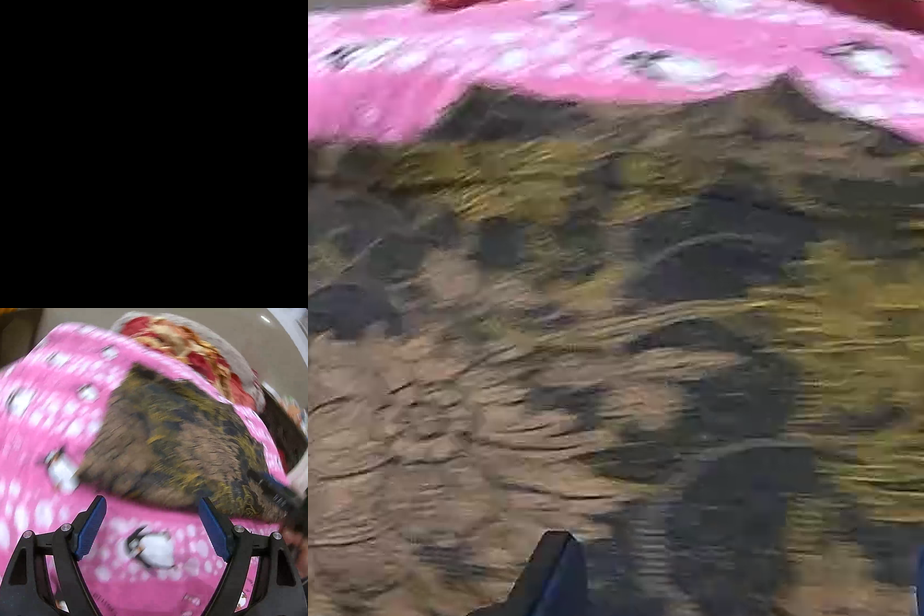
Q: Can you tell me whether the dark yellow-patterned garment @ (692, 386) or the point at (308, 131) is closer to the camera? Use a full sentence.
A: Of the dark yellow-patterned garment @ (692, 386) and the point at (308, 131), the one in front from the camera's view is the dark yellow-patterned garment @ (692, 386).
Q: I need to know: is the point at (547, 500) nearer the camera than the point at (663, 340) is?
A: yes
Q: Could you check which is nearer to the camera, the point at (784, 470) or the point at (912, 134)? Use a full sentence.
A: Of the point at (784, 470) and the point at (912, 134), the one in front from the camera's view is the point at (784, 470).
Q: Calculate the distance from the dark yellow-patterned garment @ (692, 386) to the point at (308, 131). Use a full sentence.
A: The dark yellow-patterned garment @ (692, 386) and the point at (308, 131) sit about 26.6 cm from each other.
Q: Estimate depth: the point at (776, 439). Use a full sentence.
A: From the viewpoint of this photo, the point at (776, 439) is 18.5 cm away.
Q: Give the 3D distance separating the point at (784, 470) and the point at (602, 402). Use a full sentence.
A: A string stretched from the point at (784, 470) to the point at (602, 402) would measure 5.8 cm.
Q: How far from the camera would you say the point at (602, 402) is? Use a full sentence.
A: The estimated depth of the point at (602, 402) from the camera is 20.2 cm.
